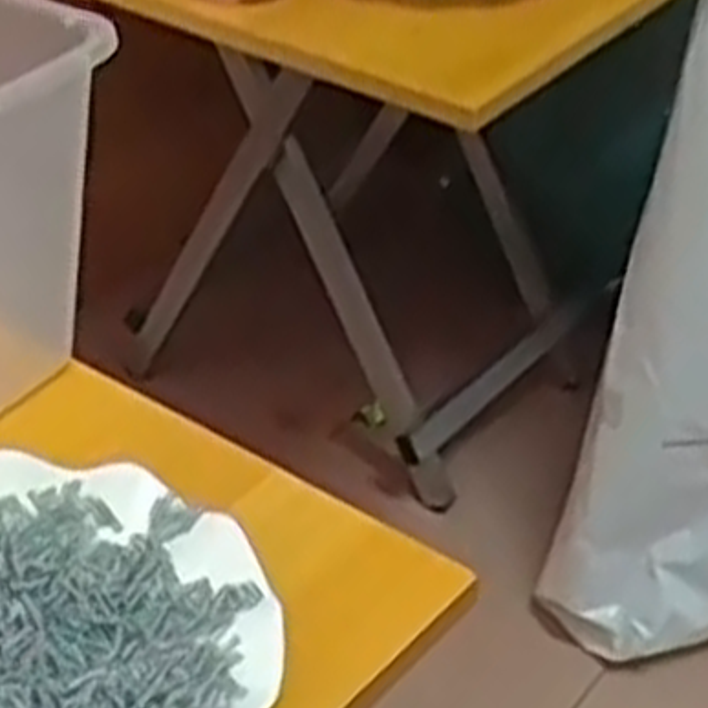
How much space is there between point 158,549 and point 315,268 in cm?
67.3

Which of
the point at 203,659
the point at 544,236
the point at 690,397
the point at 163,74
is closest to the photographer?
the point at 203,659

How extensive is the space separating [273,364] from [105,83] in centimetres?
27.8

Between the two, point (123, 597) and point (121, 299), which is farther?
point (121, 299)

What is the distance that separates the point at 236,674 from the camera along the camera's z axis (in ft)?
1.491

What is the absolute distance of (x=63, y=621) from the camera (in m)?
0.476

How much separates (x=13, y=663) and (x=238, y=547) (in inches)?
3.27

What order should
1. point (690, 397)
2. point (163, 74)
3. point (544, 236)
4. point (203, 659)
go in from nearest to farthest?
1. point (203, 659)
2. point (690, 397)
3. point (163, 74)
4. point (544, 236)

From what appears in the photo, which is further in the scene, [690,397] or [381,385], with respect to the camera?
[381,385]

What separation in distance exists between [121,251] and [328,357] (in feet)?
0.673

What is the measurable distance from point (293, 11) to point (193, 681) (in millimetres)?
509

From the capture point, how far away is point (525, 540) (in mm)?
1170

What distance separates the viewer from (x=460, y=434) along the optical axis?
4.013ft

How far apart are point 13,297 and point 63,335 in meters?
0.027

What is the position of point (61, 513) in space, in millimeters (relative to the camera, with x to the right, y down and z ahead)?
(-103, 56, 516)

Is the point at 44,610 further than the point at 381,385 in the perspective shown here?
No

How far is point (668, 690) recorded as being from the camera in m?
1.058

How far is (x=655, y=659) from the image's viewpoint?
3.497 feet

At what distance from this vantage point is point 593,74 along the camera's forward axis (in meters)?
1.154

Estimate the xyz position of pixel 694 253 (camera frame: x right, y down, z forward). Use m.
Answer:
(0.215, -0.063, 0.935)

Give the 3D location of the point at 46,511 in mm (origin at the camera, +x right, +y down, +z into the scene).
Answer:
(-109, 56, 517)

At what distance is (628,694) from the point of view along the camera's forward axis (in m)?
1.054

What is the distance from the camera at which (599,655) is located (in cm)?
108.3
